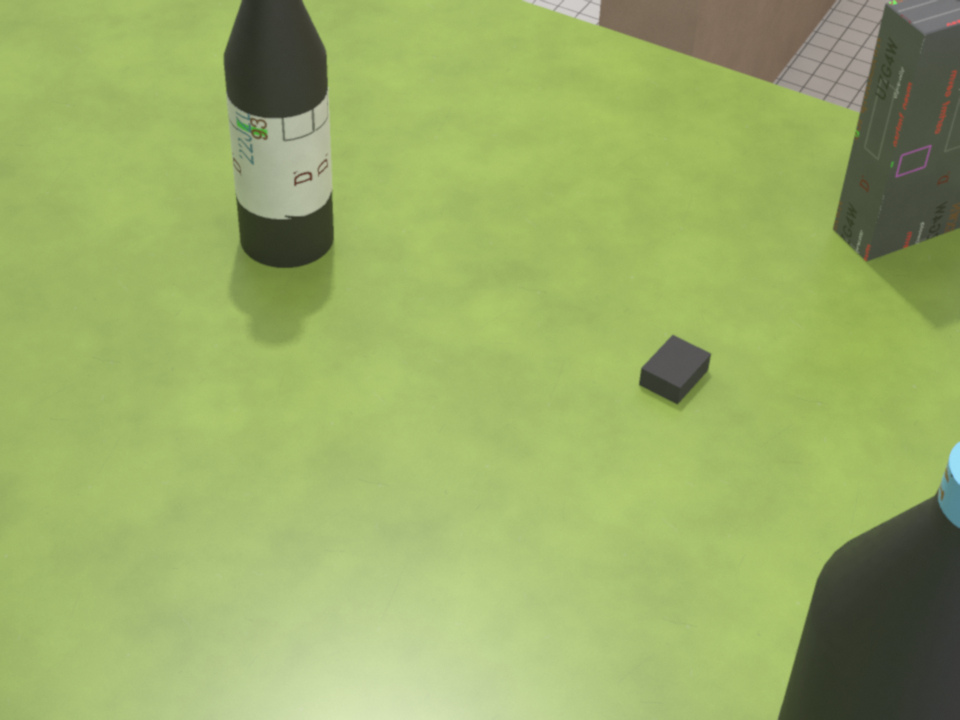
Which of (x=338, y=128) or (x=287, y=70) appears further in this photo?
(x=338, y=128)

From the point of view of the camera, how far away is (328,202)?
1028 mm

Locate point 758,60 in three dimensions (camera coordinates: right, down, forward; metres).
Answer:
(0.361, -0.388, 2.148)

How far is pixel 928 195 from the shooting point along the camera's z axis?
1045mm

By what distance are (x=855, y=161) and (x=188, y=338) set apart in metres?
0.43

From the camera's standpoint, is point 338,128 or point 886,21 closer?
point 886,21

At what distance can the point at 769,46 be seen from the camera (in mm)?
2171

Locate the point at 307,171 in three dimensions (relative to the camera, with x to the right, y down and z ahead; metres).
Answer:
(-0.103, -0.113, 0.993)

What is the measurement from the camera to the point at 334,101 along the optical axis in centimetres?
116.7

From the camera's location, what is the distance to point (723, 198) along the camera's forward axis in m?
1.10

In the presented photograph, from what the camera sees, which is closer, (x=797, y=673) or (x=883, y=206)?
(x=797, y=673)

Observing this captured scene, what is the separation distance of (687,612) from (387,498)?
17.4 cm

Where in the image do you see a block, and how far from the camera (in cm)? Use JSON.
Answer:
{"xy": [674, 369], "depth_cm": 96.6}

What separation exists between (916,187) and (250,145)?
41.1cm

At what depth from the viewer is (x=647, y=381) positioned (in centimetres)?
96.9

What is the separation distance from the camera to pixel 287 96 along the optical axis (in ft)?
3.12

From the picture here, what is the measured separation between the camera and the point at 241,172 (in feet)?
3.28

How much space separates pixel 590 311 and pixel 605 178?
13.3 centimetres
